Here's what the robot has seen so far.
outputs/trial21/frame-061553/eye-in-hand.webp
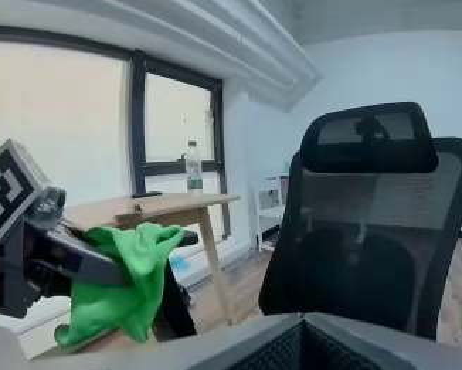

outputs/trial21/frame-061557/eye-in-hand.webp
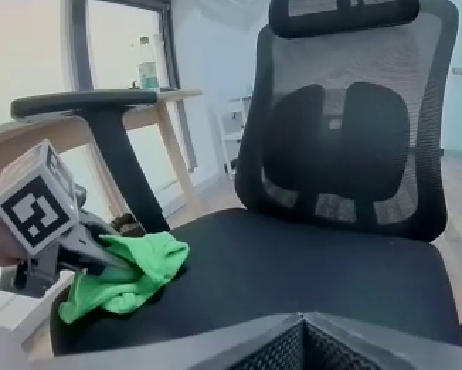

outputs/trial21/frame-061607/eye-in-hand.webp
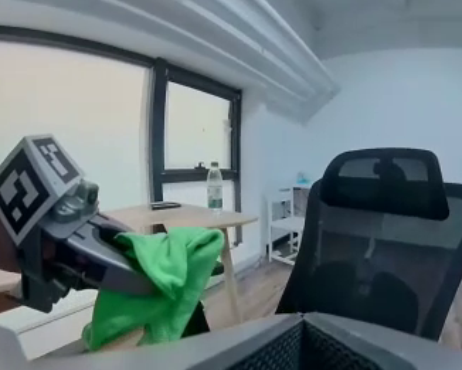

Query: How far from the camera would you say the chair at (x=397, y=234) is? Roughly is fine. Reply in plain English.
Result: I'd estimate 42 cm.
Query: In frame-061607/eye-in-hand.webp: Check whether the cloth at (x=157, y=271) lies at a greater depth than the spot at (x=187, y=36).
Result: nope
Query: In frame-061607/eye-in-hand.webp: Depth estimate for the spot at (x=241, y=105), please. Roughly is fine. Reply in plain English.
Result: Estimated at 248 cm.
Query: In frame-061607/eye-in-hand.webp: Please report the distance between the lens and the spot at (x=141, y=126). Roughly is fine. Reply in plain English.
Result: Close to 175 cm.
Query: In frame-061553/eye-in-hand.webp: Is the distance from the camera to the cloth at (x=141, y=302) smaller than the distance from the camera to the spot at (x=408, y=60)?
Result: yep
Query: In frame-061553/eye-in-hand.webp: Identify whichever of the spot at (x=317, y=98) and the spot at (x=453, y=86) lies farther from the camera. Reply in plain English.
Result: The spot at (x=317, y=98), I'd say.
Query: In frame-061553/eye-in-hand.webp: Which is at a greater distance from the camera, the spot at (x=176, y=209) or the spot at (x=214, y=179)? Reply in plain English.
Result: The spot at (x=214, y=179) is farther.
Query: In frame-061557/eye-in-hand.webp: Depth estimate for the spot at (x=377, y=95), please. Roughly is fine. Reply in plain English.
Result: Somewhere near 33 cm.
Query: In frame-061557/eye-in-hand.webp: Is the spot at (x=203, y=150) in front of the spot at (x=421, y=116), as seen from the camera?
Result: nope
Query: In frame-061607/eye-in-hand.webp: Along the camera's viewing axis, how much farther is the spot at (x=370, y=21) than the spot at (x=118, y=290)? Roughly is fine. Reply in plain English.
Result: 206 cm.
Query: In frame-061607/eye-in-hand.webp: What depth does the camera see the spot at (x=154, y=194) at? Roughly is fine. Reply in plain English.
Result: Looks like 180 cm.
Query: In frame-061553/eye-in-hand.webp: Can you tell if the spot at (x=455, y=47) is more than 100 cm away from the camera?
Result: yep
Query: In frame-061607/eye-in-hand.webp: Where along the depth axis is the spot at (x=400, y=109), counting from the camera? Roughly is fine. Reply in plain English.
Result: The depth is 204 cm.
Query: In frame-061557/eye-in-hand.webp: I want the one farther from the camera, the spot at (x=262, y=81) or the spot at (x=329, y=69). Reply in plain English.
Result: That's the spot at (x=262, y=81).
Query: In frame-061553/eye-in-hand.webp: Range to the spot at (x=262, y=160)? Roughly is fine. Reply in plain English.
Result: Somewhere near 257 cm.
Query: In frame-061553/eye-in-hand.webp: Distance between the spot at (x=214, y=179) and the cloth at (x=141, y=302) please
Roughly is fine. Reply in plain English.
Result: Close to 227 cm.
